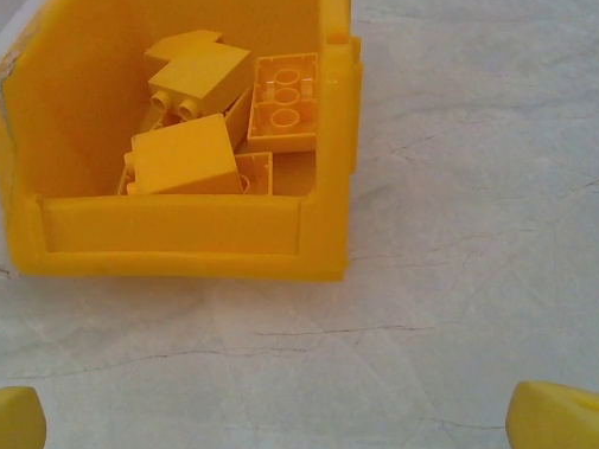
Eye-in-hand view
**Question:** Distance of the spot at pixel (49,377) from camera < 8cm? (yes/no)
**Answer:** no

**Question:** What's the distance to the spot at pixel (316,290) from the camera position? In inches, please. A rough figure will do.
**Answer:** 7in

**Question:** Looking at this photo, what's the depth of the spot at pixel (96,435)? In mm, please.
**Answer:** 152mm

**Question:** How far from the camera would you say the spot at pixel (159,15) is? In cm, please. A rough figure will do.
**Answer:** 24cm

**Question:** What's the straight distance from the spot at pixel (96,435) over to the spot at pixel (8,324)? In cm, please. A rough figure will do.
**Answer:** 7cm

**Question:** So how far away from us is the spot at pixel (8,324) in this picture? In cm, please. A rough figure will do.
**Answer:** 18cm

